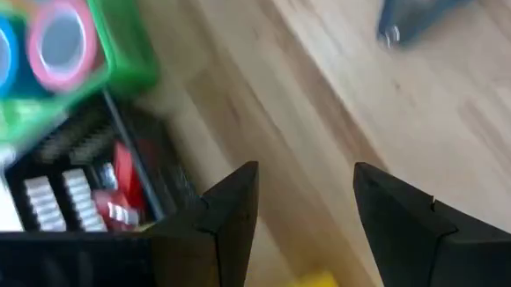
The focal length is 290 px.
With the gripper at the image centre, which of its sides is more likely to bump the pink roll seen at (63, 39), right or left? Left.
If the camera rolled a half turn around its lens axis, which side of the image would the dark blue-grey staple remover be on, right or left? Left.
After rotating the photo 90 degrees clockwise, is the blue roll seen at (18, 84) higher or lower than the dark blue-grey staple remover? Higher.
